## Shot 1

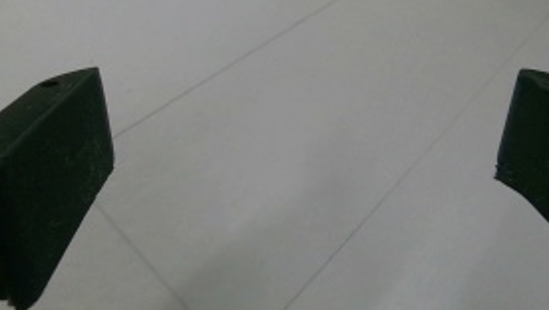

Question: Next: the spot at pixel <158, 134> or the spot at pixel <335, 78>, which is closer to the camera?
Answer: Measured from the camera, the closer of the spot at pixel <158, 134> and the spot at pixel <335, 78> is the spot at pixel <158, 134>.

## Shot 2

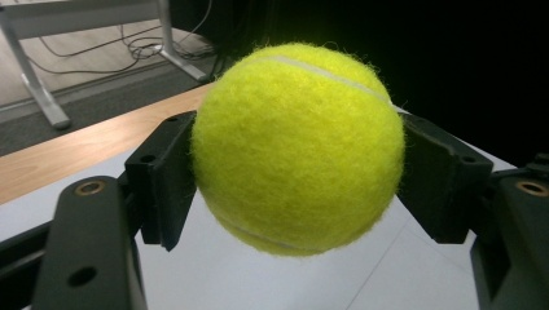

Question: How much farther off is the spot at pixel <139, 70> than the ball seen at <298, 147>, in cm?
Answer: Behind the ball seen at <298, 147>, at a greater camera distance, sits the spot at pixel <139, 70>, by 171 cm.

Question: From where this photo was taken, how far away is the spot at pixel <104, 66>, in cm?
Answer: The spot at pixel <104, 66> appears at a camera distance of 175 cm.

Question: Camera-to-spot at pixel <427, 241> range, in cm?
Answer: Measured from the camera, the spot at pixel <427, 241> is 32 cm away.

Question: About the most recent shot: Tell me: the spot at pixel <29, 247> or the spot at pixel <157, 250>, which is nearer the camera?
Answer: From the camera's viewpoint, the closer of the spot at pixel <29, 247> and the spot at pixel <157, 250> is the spot at pixel <29, 247>.

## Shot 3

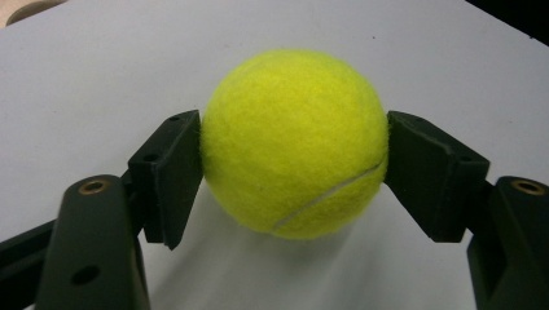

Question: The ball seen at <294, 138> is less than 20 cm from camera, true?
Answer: Yes

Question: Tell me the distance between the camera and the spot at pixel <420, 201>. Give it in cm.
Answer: The camera sees the spot at pixel <420, 201> at a depth of 9 cm.

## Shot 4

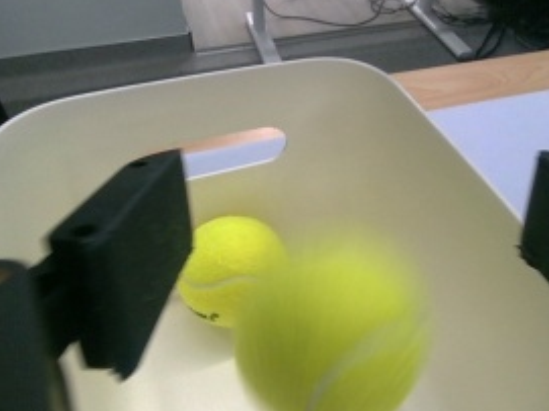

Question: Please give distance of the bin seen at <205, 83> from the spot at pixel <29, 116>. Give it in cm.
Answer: The estimated distance from the spot at pixel <29, 116> to the bin seen at <205, 83> is 7 cm.

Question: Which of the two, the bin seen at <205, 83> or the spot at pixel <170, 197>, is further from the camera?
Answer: Checking the bin seen at <205, 83> against the spot at pixel <170, 197>, the farther from the camera turns out to be the bin seen at <205, 83>.

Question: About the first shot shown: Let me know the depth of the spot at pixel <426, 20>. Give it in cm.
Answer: The camera is separated from the spot at pixel <426, 20> by 23 cm.

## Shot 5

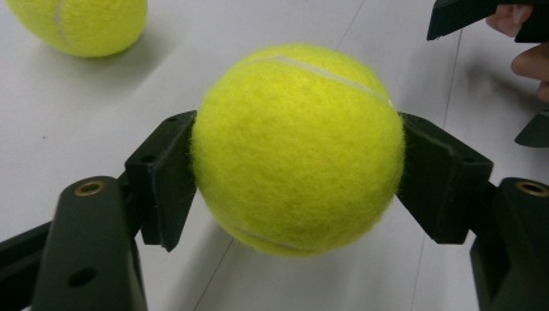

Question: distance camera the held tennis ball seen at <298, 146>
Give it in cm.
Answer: By my estimate, the held tennis ball seen at <298, 146> is 7 cm from the camera.

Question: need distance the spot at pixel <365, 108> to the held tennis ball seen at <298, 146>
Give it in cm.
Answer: The actual distance between the spot at pixel <365, 108> and the held tennis ball seen at <298, 146> is close to 2 cm.

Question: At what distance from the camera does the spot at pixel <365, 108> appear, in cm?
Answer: Seen from the camera, the spot at pixel <365, 108> lies at a depth of 7 cm.

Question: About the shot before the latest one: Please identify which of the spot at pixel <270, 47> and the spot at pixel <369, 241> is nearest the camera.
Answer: Out of the spot at pixel <270, 47> and the spot at pixel <369, 241>, closest to the camera is the spot at pixel <369, 241>.

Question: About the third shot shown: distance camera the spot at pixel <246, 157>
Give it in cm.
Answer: By my estimate, the spot at pixel <246, 157> is 8 cm from the camera.

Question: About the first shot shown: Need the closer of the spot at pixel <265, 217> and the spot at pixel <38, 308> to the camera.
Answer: The spot at pixel <265, 217> and the spot at pixel <38, 308> differ in depth, and the closer of them is the spot at pixel <38, 308>.

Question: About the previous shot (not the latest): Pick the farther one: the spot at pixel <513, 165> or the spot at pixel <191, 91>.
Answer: Of the pair the spot at pixel <513, 165> and the spot at pixel <191, 91>, the one farther out is the spot at pixel <513, 165>.

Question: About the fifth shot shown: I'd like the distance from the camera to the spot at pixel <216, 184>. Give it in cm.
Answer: The z-distance from the camera to the spot at pixel <216, 184> is 8 cm.

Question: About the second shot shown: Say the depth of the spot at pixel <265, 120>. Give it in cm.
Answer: The image puts the spot at pixel <265, 120> at a depth of 8 cm.

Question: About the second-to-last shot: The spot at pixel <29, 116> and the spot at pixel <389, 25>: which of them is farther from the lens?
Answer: Measured from the camera, the farther of the spot at pixel <29, 116> and the spot at pixel <389, 25> is the spot at pixel <389, 25>.

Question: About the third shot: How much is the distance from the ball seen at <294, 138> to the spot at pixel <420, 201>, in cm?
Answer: Measured in 3D, the distance from the ball seen at <294, 138> to the spot at pixel <420, 201> is 5 cm.

